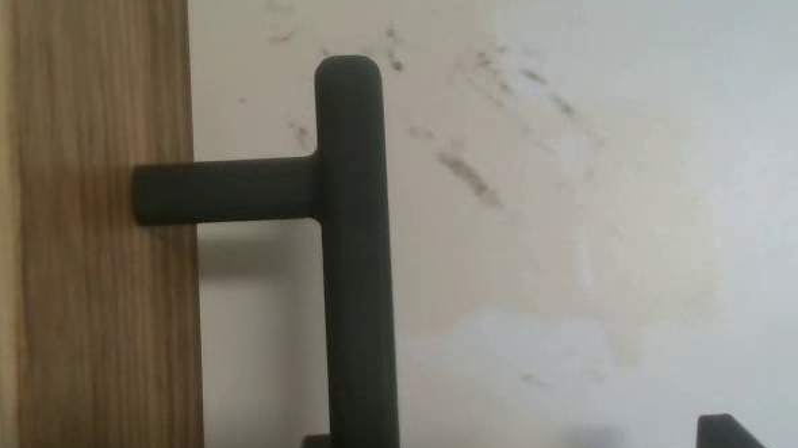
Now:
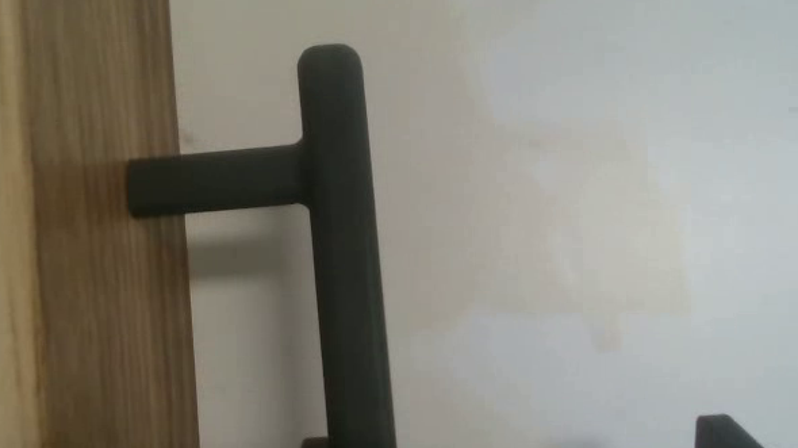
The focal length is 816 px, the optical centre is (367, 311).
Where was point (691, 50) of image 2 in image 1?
out of view
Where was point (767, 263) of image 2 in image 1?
out of view
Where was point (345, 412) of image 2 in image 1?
moved
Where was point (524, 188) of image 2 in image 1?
out of view
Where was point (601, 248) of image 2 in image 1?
out of view
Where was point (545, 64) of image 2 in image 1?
out of view
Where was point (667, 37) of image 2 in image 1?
out of view
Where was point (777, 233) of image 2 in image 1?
out of view
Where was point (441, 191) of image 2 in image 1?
out of view
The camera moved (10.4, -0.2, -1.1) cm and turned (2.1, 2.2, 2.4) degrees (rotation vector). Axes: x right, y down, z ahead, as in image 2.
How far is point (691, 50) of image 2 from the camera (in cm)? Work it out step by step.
In image 1: out of view, so can't triangulate
Depth ≈ 25.6 cm
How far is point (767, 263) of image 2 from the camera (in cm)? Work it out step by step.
In image 1: out of view, so can't triangulate
Depth ≈ 25.1 cm
